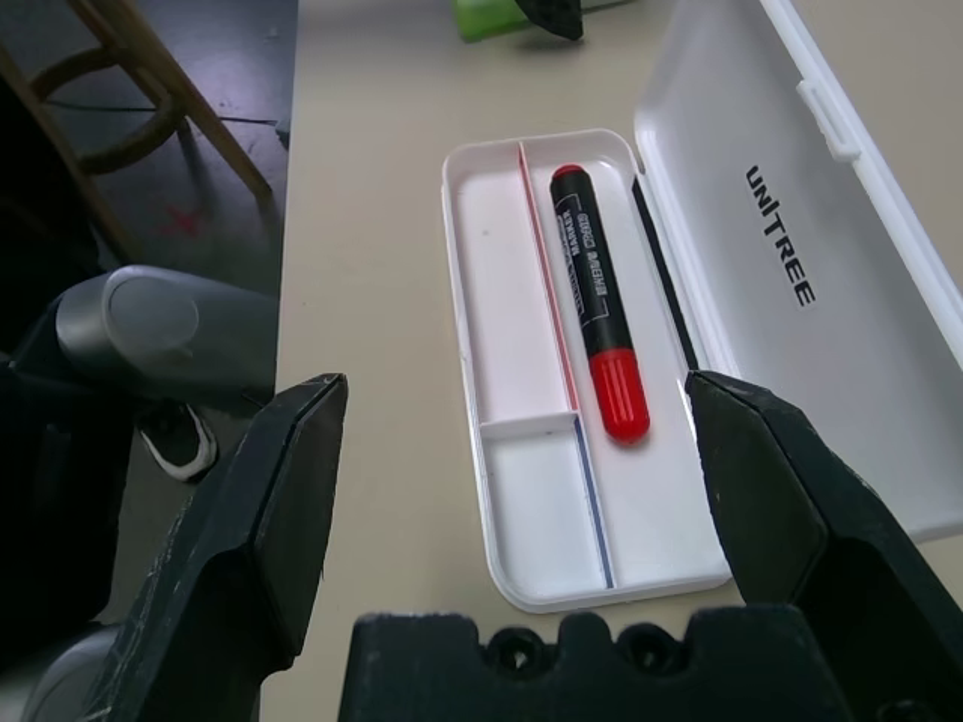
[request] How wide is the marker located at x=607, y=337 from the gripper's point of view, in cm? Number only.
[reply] 1.6
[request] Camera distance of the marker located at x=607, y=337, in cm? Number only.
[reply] 21.9
